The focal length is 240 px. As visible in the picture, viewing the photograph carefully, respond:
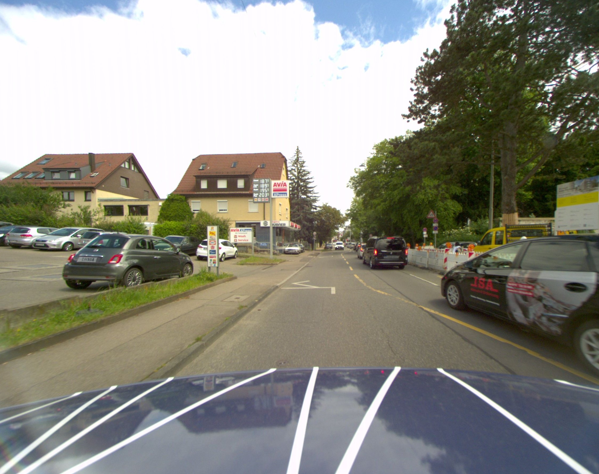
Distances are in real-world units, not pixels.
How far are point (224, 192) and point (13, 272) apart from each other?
21.3 m

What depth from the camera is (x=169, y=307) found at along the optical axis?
6.07 metres

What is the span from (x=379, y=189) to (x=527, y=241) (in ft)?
78.3

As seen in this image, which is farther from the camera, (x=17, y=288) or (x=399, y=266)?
(x=399, y=266)

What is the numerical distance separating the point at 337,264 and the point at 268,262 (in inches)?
203

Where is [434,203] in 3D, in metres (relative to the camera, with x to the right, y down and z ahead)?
(14.20, -3.48, 24.49)

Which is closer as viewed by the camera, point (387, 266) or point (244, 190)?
point (387, 266)

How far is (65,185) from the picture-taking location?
3214 centimetres

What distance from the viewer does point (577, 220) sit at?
447 inches

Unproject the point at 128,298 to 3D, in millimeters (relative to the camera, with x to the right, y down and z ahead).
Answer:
(-3906, 1429, 5829)

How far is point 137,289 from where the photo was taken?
21.6 ft

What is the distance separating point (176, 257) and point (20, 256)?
43.2ft

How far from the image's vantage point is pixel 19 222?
21664 mm

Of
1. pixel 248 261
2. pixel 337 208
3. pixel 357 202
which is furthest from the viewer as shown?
pixel 357 202

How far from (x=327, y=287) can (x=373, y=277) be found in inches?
111

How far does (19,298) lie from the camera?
20.0 feet

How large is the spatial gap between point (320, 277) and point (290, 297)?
398 cm

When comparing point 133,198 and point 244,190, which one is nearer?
point 244,190

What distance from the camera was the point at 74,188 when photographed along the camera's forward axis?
3225cm

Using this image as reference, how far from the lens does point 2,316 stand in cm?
462

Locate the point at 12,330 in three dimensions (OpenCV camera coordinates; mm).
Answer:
(-4281, 1405, 3900)

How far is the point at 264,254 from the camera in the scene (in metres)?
27.6

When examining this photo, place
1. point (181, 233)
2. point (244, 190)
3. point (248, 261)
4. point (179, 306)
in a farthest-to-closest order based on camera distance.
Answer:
point (244, 190) → point (181, 233) → point (248, 261) → point (179, 306)
